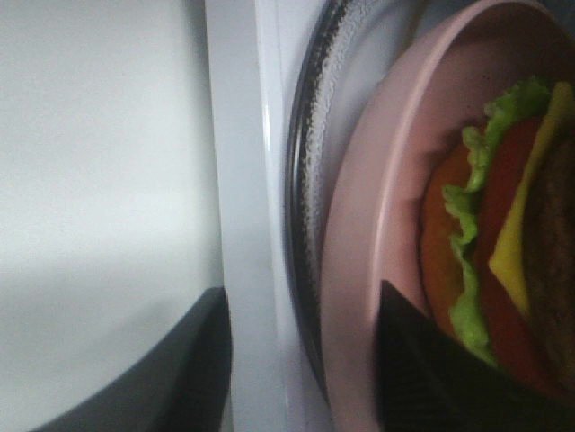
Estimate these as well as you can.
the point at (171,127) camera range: 7 inches
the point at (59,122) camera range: 6 inches
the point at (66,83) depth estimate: 6 inches
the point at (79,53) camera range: 6 inches
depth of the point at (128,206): 6 inches
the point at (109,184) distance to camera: 6 inches
